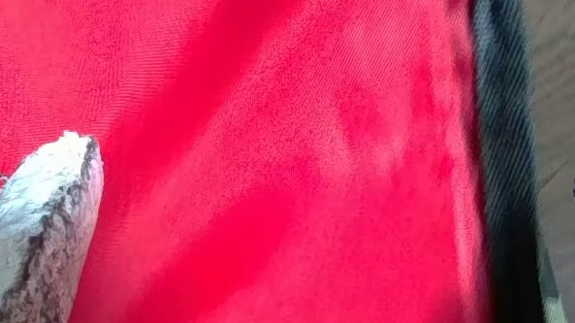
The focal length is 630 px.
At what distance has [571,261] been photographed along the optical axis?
324 millimetres

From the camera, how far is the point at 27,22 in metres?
0.191

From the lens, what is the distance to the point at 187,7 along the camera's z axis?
0.185 m

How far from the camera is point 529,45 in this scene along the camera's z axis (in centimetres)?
20.7

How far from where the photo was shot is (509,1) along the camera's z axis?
0.533 feet
